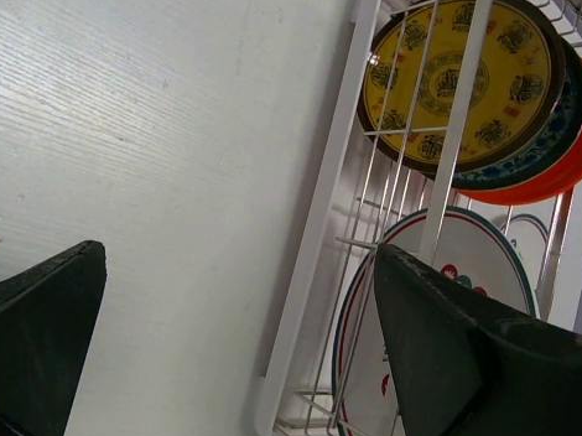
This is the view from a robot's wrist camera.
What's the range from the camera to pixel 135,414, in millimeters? Approx. 356 millimeters.
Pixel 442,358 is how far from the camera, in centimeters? Approx. 9.7 centimeters.
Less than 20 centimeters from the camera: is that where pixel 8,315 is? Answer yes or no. Yes.
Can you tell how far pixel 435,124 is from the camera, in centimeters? Approx. 38.7 centimeters.
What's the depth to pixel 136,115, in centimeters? Approx. 33.0 centimeters.
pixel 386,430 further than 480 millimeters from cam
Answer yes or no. No.
